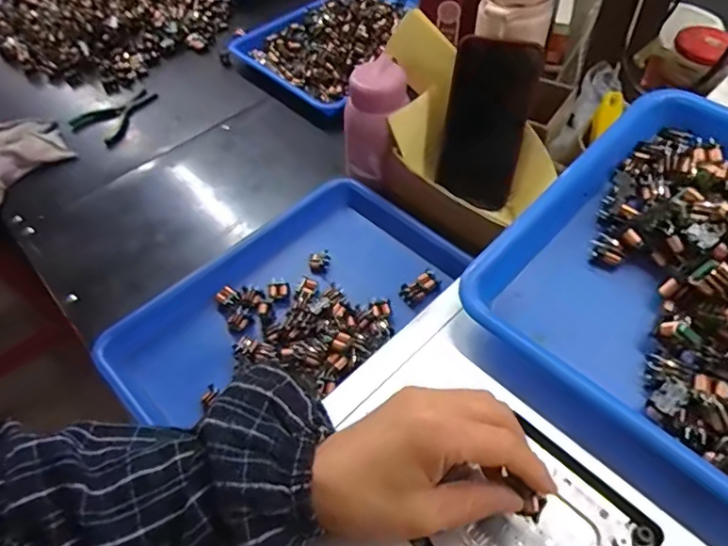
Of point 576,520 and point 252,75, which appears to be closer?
point 576,520

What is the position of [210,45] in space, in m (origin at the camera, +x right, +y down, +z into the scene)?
(-0.252, -0.373, 0.856)

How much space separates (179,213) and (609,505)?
0.51m

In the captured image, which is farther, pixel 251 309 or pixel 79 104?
pixel 79 104

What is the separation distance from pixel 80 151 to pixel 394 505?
0.67 m

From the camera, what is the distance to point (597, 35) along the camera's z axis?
0.59 m

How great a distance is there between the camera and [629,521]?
0.946 ft

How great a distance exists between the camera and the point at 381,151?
575 mm

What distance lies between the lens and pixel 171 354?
1.648 feet

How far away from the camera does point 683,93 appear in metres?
0.40

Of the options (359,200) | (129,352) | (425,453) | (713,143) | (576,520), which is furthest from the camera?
(359,200)

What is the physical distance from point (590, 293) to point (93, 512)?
1.065 feet

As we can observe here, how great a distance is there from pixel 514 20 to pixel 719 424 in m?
0.38

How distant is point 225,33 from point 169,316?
1.973 ft

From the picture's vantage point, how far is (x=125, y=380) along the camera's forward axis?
0.48 m

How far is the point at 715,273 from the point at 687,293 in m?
0.02

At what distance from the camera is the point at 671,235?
34.7 cm

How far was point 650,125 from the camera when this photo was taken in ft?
1.33

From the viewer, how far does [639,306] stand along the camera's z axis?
36.9 cm

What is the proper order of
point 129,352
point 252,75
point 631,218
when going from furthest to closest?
point 252,75 > point 129,352 > point 631,218

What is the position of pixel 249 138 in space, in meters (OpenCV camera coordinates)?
(-0.155, -0.181, 0.706)

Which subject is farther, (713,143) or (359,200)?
(359,200)

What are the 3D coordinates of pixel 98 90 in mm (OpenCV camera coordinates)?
(-412, -282, 799)
